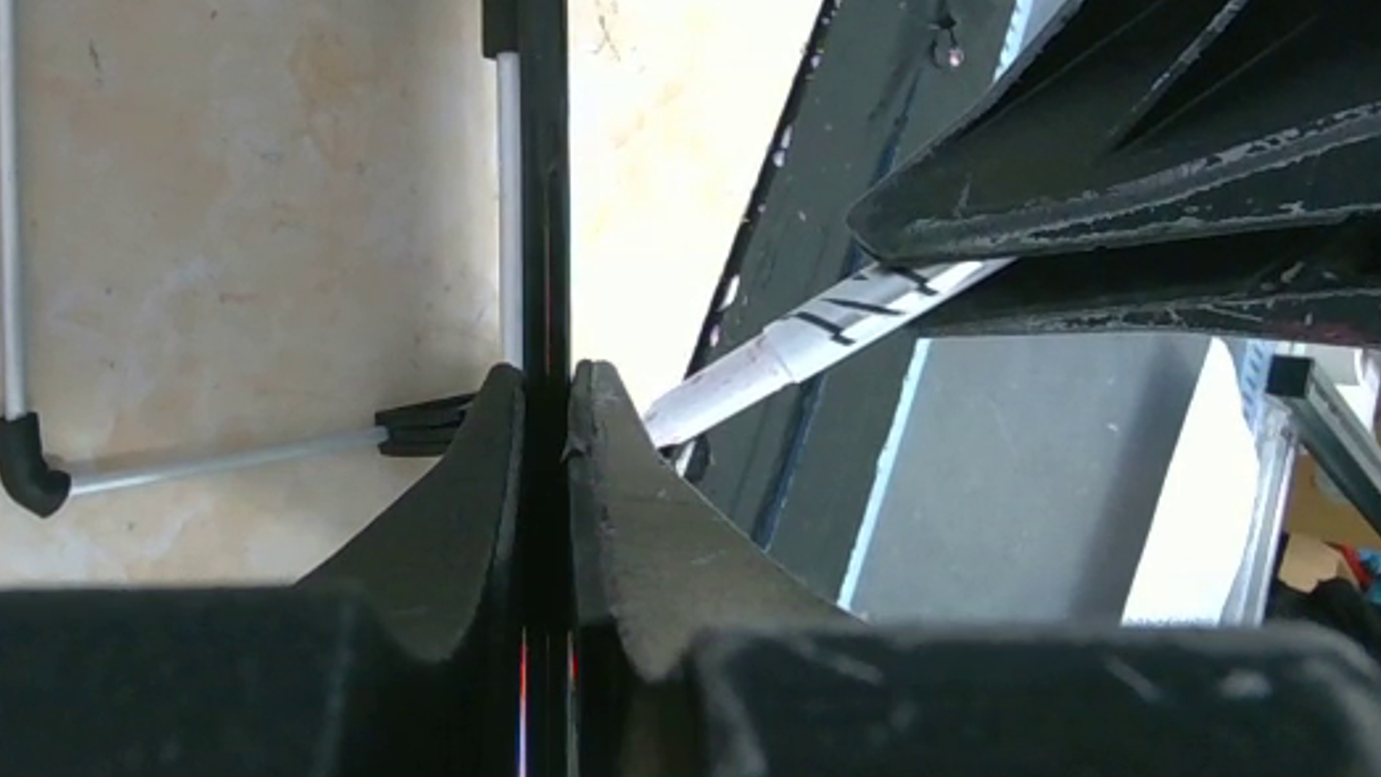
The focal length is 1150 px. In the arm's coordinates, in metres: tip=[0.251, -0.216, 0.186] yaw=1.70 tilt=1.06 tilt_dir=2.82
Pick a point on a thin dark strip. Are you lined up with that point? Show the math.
Thin dark strip: at (542, 6)
Where the gripper would land if lowered vertically: (135, 339)
Gap right in the image ≈ -0.014 m, after correcting for the viewing angle (in raw pixels, the point is right of the landing spot)
Gap up in the image ≈ 0.045 m
Image right, in the arm's axes = (cos(yaw), sin(yaw)) = (cos(1.70), sin(1.70)) = (-0.129, 0.992)
Image up, in the arm's axes = (-sin(yaw), cos(yaw)) = (-0.992, -0.129)
Move = gap right × image right + gap up × image up = -0.014 × (-0.129, 0.992) + 0.045 × (-0.992, -0.129) = (-0.043, -0.020) m
Goal = tip + move = (0.251, -0.216) + (-0.043, -0.020) = (0.208, -0.236) m
Distance to move = √((-0.043)² + (-0.020)²) = 0.047 m
Lined up (within 0.02 m)? 0.047 ≥ 0.02, so no
